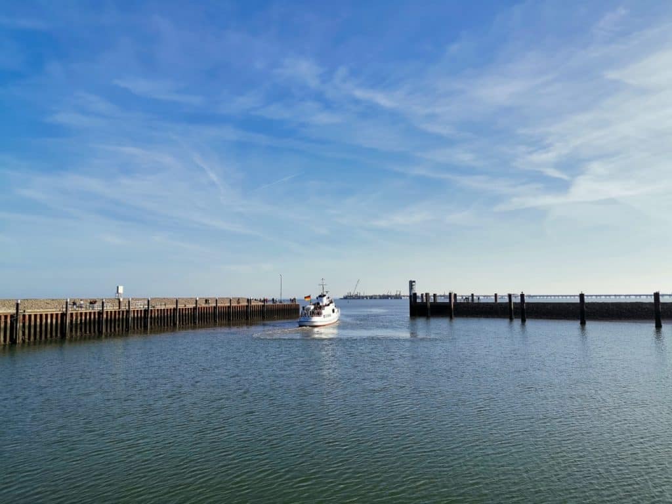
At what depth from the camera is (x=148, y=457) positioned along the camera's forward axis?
1590 cm

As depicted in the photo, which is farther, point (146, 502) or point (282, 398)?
point (282, 398)

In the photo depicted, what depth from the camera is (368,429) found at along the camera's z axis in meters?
19.0

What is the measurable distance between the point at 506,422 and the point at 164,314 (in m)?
65.2

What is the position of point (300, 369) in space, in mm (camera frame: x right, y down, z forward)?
(-2674, 8808, 33750)

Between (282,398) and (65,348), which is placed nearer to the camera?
(282,398)

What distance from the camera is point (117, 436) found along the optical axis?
18.2m

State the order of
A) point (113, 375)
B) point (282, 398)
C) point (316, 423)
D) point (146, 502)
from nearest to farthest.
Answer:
point (146, 502) → point (316, 423) → point (282, 398) → point (113, 375)

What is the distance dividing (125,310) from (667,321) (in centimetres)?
8406

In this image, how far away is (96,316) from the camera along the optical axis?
61562mm

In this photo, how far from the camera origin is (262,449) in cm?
1669

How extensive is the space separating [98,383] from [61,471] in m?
14.8

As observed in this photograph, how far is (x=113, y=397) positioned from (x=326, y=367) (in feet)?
50.3

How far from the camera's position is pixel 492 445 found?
1702 centimetres

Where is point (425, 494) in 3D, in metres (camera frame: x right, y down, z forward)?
(2.61, 7.07, 13.16)

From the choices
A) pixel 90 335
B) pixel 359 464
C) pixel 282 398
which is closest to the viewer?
pixel 359 464

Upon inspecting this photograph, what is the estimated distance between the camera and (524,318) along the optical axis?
78250 millimetres

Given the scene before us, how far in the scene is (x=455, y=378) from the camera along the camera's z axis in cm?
2973

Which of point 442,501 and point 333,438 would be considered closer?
point 442,501

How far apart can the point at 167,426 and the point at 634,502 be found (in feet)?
55.7

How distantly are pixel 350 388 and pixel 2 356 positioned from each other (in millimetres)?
33018

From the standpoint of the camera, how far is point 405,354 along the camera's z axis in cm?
4216

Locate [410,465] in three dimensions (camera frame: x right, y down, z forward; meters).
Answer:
(2.52, 7.21, 15.24)
